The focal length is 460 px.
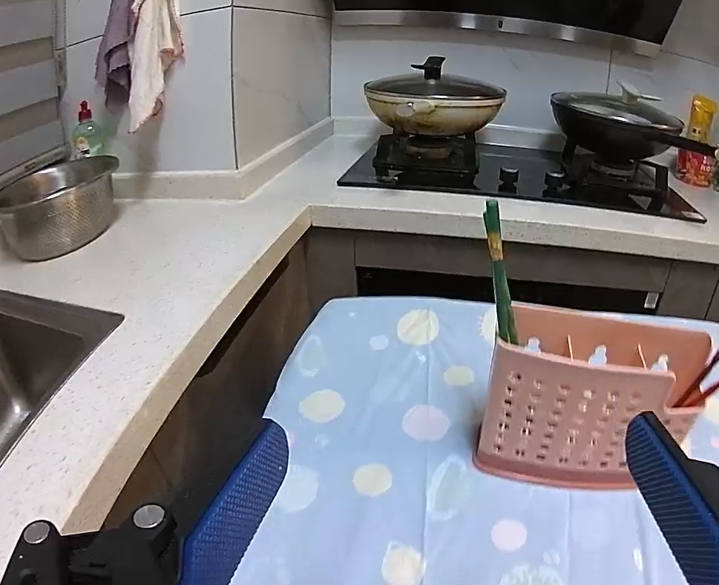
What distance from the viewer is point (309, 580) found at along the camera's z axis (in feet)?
0.97

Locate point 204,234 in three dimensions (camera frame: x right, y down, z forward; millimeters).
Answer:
(-248, -88, 692)

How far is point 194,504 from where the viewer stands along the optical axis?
7.8 cm

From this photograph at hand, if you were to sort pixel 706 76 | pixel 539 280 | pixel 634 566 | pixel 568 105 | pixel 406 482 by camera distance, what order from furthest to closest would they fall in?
pixel 706 76 > pixel 568 105 > pixel 539 280 > pixel 406 482 > pixel 634 566

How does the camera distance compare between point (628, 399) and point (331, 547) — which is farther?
point (331, 547)

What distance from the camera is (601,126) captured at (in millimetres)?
804

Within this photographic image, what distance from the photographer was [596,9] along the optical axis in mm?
868

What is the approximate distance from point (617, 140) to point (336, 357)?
740 millimetres

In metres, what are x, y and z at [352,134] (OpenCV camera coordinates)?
(-0.033, -0.457, 1.280)

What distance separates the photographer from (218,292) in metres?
0.54

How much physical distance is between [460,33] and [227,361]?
1033mm

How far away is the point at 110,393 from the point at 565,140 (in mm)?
1214

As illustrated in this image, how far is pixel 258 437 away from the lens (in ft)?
0.33

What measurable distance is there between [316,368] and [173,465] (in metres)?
0.20

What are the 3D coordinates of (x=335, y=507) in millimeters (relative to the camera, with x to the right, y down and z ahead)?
(-26, 178, 353)

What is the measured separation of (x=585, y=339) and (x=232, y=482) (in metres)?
0.33

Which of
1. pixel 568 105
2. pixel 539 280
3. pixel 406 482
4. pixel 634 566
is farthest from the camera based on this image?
pixel 568 105

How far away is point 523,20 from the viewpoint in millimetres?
965

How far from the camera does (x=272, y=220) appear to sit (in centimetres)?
73.4

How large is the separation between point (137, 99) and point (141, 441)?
592mm

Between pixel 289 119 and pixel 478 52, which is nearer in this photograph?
pixel 289 119

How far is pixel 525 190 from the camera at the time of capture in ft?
2.75

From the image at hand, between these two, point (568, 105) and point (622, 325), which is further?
point (568, 105)
